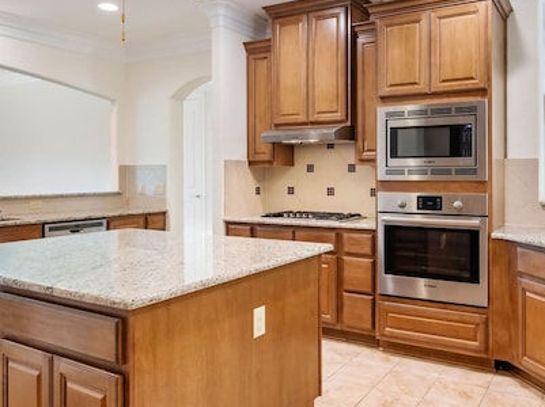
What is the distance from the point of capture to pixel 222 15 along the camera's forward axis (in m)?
4.03

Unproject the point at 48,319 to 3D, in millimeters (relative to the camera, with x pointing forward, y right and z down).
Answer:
(1729, -745, 387)

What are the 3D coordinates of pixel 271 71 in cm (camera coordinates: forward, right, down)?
(410, 0, -115)

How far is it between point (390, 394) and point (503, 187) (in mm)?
1559

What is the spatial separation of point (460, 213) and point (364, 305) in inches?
38.3

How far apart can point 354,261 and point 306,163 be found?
1.20 metres

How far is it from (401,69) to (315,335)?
1853 millimetres

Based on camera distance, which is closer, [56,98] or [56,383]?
[56,383]

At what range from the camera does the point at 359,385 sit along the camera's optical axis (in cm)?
287

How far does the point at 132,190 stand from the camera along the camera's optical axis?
5463 mm

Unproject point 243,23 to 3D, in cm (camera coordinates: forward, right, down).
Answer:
(421, -24, -160)

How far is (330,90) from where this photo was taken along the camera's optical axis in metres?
3.68

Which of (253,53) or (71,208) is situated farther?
(71,208)

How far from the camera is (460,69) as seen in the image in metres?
2.92

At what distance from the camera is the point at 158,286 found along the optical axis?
1.59 meters

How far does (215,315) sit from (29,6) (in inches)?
139

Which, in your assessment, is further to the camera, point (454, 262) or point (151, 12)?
point (151, 12)

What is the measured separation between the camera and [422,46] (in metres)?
3.04

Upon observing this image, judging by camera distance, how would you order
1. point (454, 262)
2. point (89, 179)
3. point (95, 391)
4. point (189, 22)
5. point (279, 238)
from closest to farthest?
point (95, 391), point (454, 262), point (279, 238), point (189, 22), point (89, 179)

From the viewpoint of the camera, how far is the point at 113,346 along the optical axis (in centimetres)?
153

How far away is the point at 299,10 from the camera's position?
3.77 m

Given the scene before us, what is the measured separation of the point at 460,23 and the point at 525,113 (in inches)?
30.5

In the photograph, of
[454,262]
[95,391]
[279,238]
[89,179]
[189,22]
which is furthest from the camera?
[89,179]
